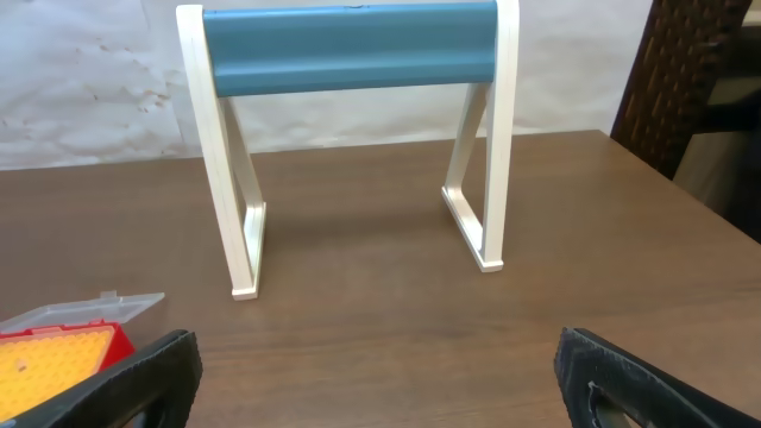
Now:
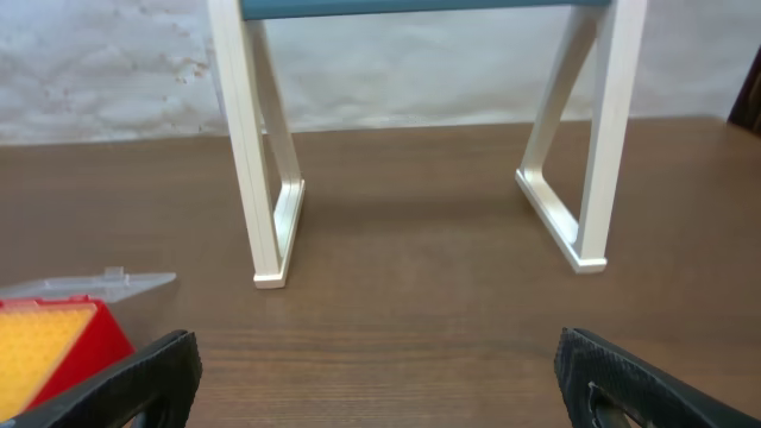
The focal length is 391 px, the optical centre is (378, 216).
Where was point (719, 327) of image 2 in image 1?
[574, 307]
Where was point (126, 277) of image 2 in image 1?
[120, 299]
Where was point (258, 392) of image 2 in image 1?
[246, 382]
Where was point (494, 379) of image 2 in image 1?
[419, 357]
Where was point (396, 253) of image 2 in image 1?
[346, 264]
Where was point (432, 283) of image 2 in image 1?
[374, 287]
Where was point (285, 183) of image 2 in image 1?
[250, 207]
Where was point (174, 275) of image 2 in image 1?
[163, 294]
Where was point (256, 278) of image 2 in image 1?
[234, 293]
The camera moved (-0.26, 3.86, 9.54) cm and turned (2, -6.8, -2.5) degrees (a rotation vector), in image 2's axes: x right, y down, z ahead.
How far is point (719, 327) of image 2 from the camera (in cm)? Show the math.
In image 1: (574, 307)
Lens distortion: small
With the camera's turn undone = (574, 307) rotated by (-2, 6.8, 2.5) degrees = (633, 339)
Parallax in x = 633 - 719 = -86 px
Pixels from centre = 633 - 378 = 255 px
Depth = (focal length * move right - pixels from centre * move ahead) / parallax = (391 * (-0.26) - 255 * 9.54) / (-86) = (-101.66 - 2432.7) / (-86) = -2534.36 / (-86) = 29.5 cm
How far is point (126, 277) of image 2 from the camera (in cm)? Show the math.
In image 1: (120, 299)
Lens distortion: small
With the camera's turn undone = (120, 299) rotated by (-2, 6.8, 2.5) degrees = (177, 298)
Parallax in x = 177 - 126 = 51 px
Pixels from centre = 177 - 378 = -201 px
Depth = (focal length * move right - pixels from centre * move ahead) / parallax = (391 * (-0.26) - (-201) * 9.54) / 51 = (-101.66 - (-1917.54)) / 51 = 1815.88 / 51 = 35.6 cm
